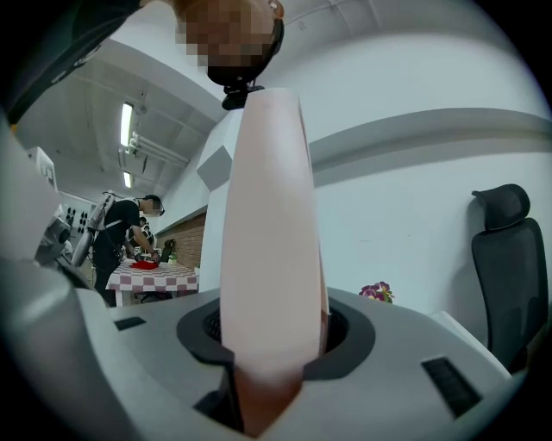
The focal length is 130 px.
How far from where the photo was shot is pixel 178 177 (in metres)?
2.860

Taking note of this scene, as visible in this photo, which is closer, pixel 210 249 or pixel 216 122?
pixel 210 249

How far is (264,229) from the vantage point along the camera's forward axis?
64 millimetres

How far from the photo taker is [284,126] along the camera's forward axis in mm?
81

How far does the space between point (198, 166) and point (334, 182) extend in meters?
0.981

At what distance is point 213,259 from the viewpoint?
74.3 cm

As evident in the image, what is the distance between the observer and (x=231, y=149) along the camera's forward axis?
0.743 metres

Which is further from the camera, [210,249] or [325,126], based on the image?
[210,249]

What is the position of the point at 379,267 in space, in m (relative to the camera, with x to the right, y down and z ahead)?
(0.391, 0.182, 0.403)

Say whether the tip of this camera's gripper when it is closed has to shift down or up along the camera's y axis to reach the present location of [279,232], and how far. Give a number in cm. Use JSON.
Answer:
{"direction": "up", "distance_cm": 4.7}

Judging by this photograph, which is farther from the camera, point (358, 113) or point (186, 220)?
point (186, 220)

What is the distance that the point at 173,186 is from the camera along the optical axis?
2.948 meters

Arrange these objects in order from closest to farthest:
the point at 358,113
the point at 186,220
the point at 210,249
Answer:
the point at 358,113, the point at 210,249, the point at 186,220

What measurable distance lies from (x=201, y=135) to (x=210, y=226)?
7.893 ft

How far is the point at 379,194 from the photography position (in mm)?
457

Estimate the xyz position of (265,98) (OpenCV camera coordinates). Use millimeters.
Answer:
(-9, -103, 88)

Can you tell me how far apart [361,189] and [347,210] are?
0.386 ft

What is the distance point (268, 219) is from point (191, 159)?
3183 millimetres

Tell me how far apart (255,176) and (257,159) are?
12 mm

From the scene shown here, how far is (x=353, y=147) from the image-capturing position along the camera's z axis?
1.752ft

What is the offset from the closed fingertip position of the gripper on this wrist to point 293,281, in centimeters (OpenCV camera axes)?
(1.5, -2.4, -4.9)

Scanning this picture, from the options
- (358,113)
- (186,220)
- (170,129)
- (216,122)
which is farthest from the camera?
(170,129)

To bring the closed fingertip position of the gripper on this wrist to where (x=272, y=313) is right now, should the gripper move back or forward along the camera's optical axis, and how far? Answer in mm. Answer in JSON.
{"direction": "back", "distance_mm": 52}

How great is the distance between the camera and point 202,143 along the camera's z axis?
215.8cm

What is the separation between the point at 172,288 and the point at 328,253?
1164 millimetres

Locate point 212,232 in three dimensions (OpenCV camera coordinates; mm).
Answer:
(-420, 85, 821)

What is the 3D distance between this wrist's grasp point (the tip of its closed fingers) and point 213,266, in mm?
762
